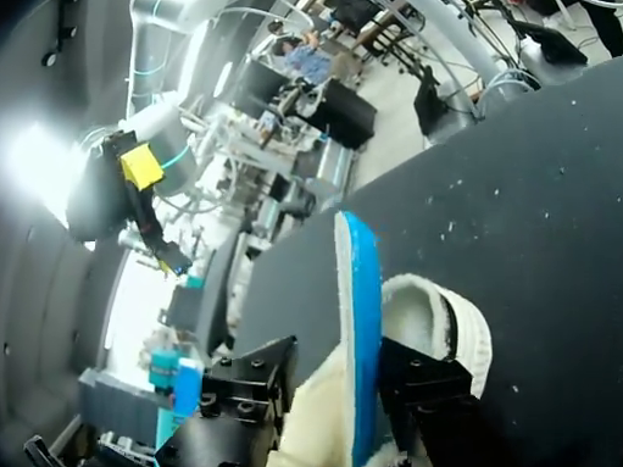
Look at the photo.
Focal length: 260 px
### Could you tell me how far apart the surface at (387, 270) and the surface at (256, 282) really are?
The distance is about 41.9 cm.

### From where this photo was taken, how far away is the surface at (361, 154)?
About 211.1 cm.

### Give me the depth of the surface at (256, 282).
Somewhere near 58.2 cm.

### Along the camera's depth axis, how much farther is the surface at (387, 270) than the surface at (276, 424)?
It's 15.0 cm deeper.

